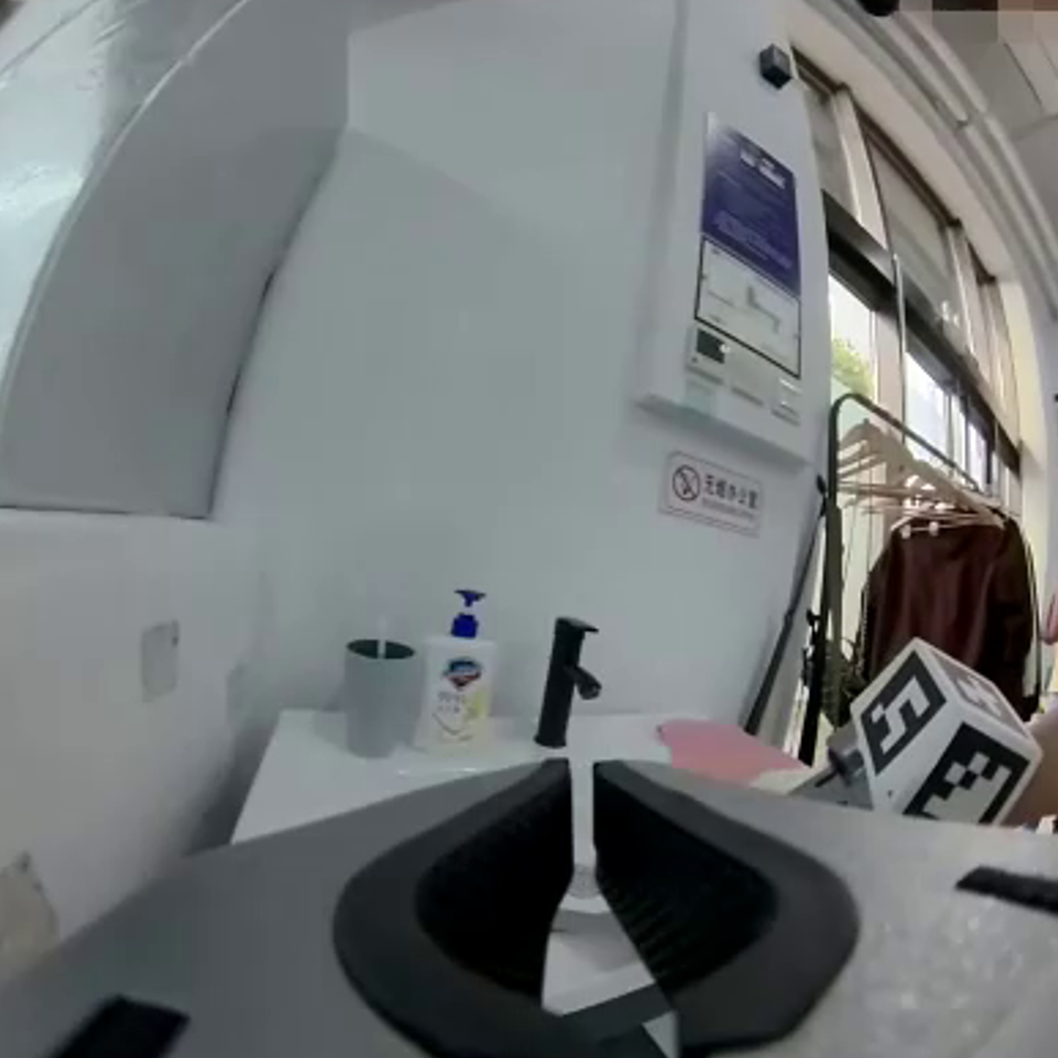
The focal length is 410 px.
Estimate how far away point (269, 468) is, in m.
0.47
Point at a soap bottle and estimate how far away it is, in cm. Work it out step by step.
Position in the image: (460, 660)
Edge pixels: (450, 745), (469, 590)
Size in pixels = √((469 - 450)² + (745 - 590)²) = 156 px
True size ≈ 19.0 cm
Depth = focal length · true size / size in pixels = 410 · 19.0 / 156 = 49.9 cm
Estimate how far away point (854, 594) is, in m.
1.39
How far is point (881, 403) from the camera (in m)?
1.64
